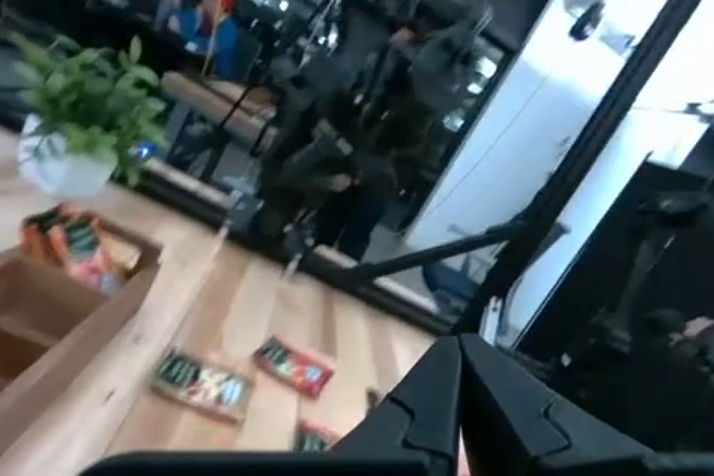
Prompt: my fingertips and the red tea sachet located at [295, 367], less than 74 cm apart? Answer yes or no.
Response: Yes

Prompt: Which side of the fingers is the brown wooden three-compartment tray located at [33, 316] on, and how far over, in cm?
Response: left 28.1

Prompt: How much farther forward along the tool axis is the brown wooden three-compartment tray than the fingertips, in cm?
Response: 21.2

